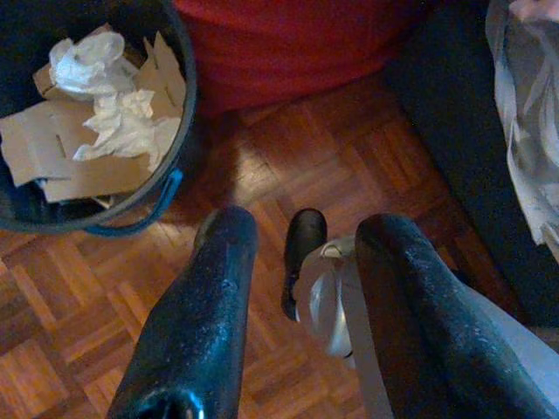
For the surface at (427, 272) versus the parquet floor @ (288, 131), closer to the camera is the surface at (427, 272).
For the surface at (82, 48) versus the surface at (241, 101), closer to the camera is the surface at (82, 48).
For the surface at (95, 179) versus the surface at (135, 247), closer to the camera is the surface at (95, 179).
For the surface at (273, 82) versus the surface at (249, 269), closer to the camera is the surface at (249, 269).
The distance of the parquet floor @ (288, 131) from the surface at (135, 247) is about 13.7 inches.
